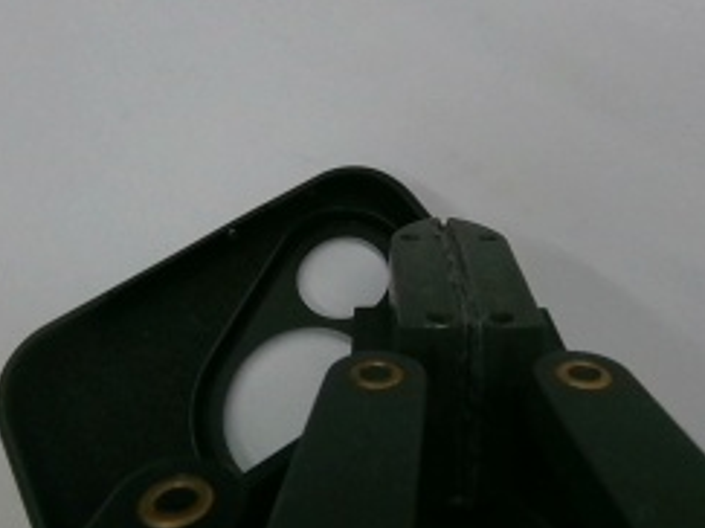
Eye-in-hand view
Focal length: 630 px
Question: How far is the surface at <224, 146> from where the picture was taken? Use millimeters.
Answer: roughly 142 mm

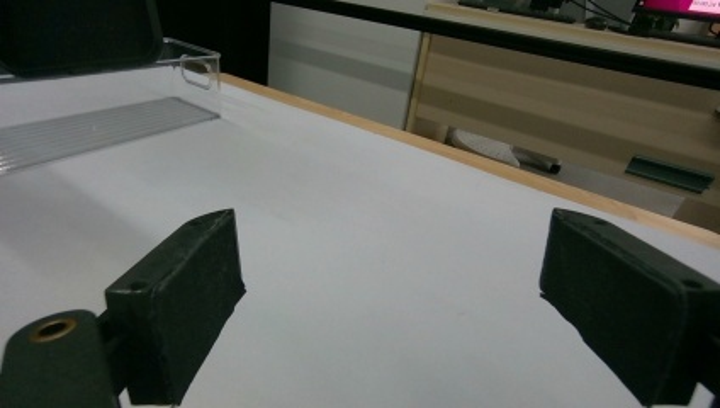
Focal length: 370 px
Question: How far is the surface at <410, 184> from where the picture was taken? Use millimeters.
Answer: roughly 363 mm

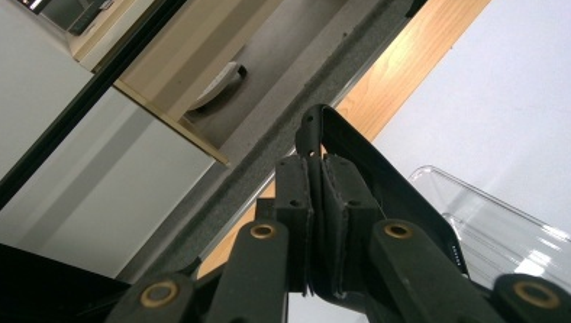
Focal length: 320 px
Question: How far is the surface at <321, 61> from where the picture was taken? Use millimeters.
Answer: roughly 1513 mm

